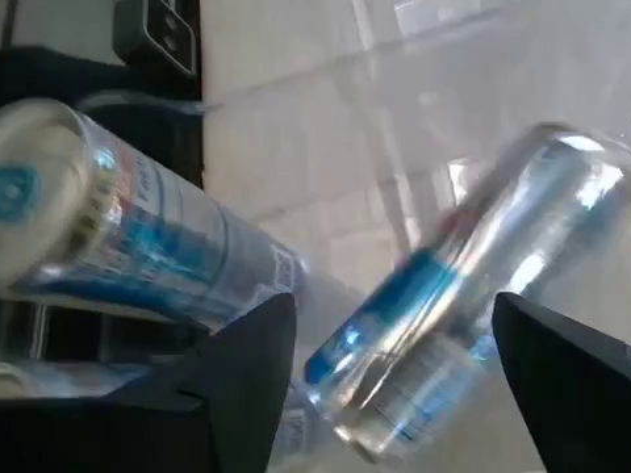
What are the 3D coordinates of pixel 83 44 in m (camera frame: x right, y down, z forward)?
(-0.179, -0.150, 0.349)

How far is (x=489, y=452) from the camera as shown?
0.178m

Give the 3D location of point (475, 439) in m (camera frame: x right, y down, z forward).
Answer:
(0.071, 0.090, 0.182)

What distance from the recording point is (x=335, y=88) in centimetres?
26.6

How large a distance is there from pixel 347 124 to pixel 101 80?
0.190m

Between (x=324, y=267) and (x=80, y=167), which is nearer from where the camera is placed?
(x=80, y=167)

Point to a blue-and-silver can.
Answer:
[471,289]

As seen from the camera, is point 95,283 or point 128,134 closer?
point 95,283

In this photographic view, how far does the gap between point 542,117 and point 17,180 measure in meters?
0.223

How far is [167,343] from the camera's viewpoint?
0.232 meters

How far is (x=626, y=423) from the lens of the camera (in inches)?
2.23

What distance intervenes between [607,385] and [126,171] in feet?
0.405

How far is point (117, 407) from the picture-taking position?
42 mm

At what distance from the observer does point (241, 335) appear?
0.263ft

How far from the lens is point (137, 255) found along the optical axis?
0.420 ft

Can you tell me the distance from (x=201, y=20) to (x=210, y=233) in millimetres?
244

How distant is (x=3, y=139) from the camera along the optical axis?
12.1 centimetres

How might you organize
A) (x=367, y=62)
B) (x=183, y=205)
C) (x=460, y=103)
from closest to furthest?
(x=183, y=205), (x=460, y=103), (x=367, y=62)
